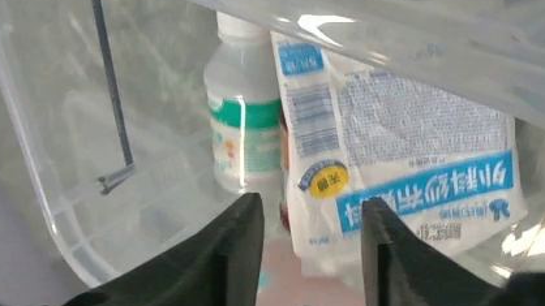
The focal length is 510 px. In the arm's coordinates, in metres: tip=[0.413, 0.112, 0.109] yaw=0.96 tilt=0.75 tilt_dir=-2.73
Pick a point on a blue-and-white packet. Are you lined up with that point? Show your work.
Blue-and-white packet: at (413, 173)
Where the gripper would land, going straight down: (424, 126)
Gap right in the image ≈ -0.001 m
Gap up in the image ≈ -0.019 m
Image right, in the arm's axes = (cos(yaw), sin(yaw)) = (cos(0.96), sin(0.96)) = (0.574, 0.819)
Image up, in the arm's axes = (-sin(yaw), cos(yaw)) = (-0.819, 0.574)
Move = gap right × image right + gap up × image up = -0.001 × (0.574, 0.819) + (-0.019) × (-0.819, 0.574) = (0.015, -0.012) m
Goal = tip + move = (0.413, 0.112) + (0.015, -0.012) = (0.428, 0.100) m
Distance to move = √(0.015² + (-0.012)²) = 0.019 m
Lined up (within 0.02 m)? 0.019 < 0.02, so yes
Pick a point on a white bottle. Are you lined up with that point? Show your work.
White bottle: at (241, 113)
Where the gripper would land, going straight down: (424, 126)
Gap right in the image ≈ -0.089 m
Gap up in the image ≈ -0.019 m (as if seen from straight overhead; perspective puts the point's pixel above the landing spot)
Image right, in the arm's axes = (cos(yaw), sin(yaw)) = (cos(0.96), sin(0.96)) = (0.574, 0.819)
Image up, in the arm's axes = (-sin(yaw), cos(yaw)) = (-0.819, 0.574)
Move = gap right × image right + gap up × image up = -0.089 × (0.574, 0.819) + (-0.019) × (-0.819, 0.574) = (-0.036, -0.084) m
Goal = tip + move = (0.413, 0.112) + (-0.036, -0.084) = (0.377, 0.028) m
Distance to move = √((-0.036)² + (-0.084)²) = 0.091 m
Lined up (within 0.02 m)? 0.091 ≥ 0.02, so no
